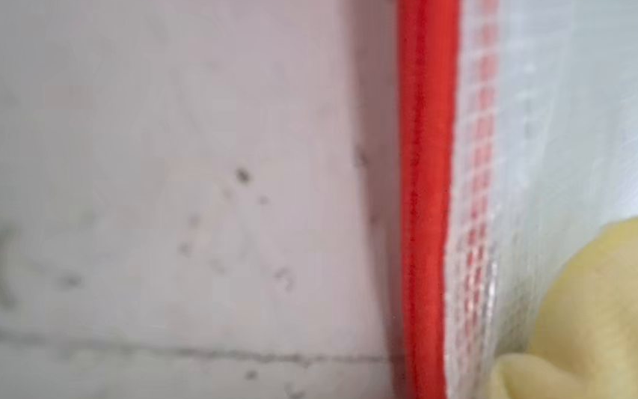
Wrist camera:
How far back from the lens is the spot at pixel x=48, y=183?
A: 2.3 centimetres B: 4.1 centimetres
B
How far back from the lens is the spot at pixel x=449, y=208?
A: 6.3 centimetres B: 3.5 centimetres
A
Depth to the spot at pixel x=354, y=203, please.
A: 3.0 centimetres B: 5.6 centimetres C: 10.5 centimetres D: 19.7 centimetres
B
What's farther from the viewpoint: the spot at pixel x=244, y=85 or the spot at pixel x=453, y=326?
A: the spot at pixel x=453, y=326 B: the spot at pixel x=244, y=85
A
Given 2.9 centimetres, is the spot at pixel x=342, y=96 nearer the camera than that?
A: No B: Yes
A
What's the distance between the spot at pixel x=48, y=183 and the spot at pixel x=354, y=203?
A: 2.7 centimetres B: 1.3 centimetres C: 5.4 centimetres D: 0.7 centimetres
A
